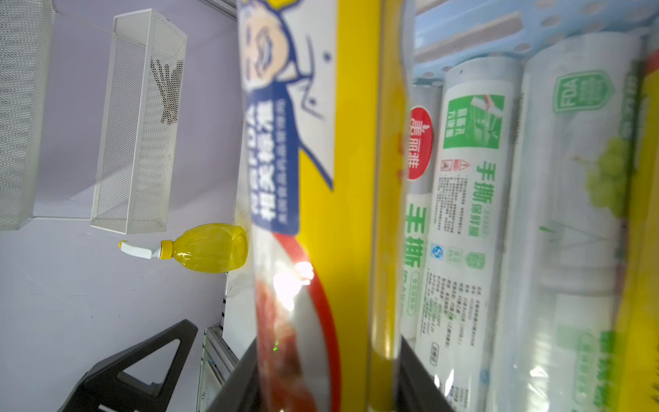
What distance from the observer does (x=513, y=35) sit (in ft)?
0.486

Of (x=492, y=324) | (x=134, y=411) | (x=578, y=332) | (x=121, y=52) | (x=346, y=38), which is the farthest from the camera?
(x=121, y=52)

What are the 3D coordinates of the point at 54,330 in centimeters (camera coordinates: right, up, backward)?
(-49.5, -20.9, -45.5)

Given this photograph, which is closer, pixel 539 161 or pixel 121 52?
pixel 539 161

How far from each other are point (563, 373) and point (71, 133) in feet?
2.237

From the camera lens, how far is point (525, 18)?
0.137 meters

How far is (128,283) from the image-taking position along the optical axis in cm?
52.0

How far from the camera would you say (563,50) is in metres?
0.136

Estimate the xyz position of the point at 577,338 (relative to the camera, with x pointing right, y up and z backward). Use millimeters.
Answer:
(121, -61, -127)

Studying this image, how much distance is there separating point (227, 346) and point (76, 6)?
0.663 m

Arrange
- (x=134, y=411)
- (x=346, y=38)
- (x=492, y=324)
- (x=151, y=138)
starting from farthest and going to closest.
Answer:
1. (x=151, y=138)
2. (x=134, y=411)
3. (x=492, y=324)
4. (x=346, y=38)

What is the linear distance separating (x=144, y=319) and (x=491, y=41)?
2.317 feet

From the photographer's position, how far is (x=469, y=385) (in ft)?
0.535

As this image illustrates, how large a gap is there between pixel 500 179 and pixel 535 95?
0.150 ft

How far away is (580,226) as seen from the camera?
13.0cm

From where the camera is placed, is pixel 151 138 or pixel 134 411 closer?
pixel 134 411

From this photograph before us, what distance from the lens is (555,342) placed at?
13.3 cm

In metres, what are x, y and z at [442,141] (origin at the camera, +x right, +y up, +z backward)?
(0.078, 0.042, -0.178)

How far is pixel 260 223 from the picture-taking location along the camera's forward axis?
0.197ft

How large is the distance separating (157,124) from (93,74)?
177 mm

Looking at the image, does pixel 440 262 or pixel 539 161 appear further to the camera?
pixel 440 262

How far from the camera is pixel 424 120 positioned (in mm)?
196

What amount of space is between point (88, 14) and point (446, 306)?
0.697m
